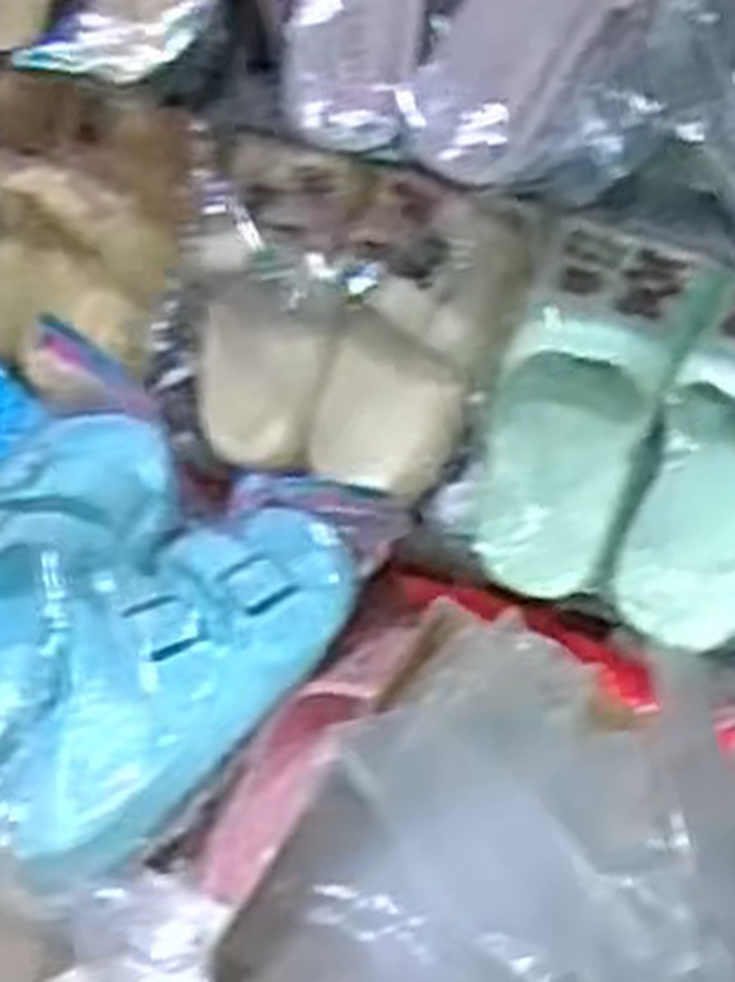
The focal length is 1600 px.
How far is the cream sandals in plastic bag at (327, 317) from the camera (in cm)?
89.3
